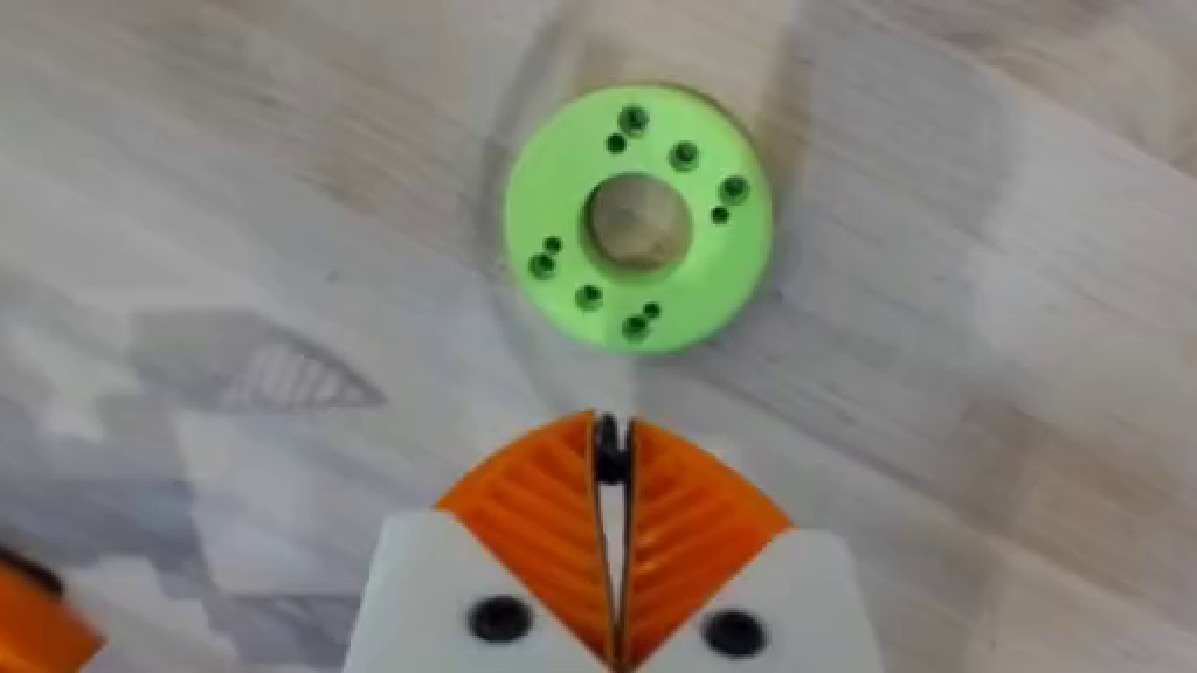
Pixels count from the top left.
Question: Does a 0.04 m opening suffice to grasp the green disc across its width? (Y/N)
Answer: N

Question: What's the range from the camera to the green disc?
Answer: 0.272 m

